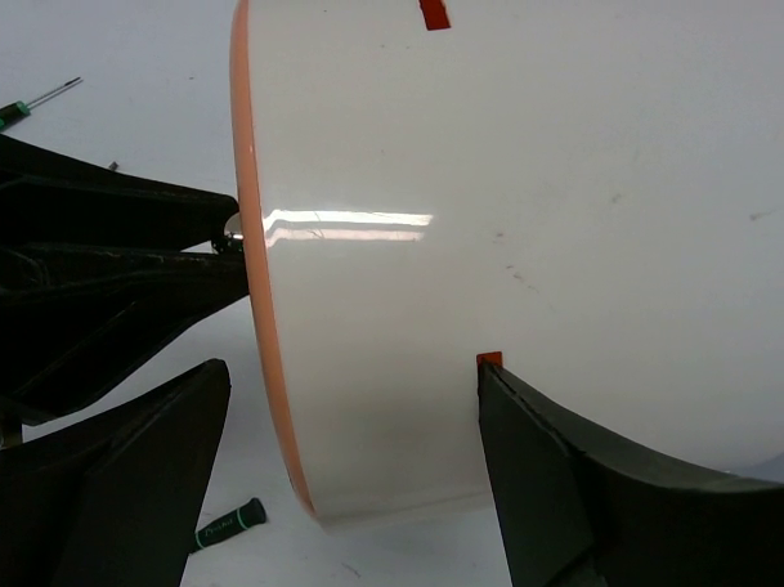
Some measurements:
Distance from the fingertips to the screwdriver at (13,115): 41.4 cm.
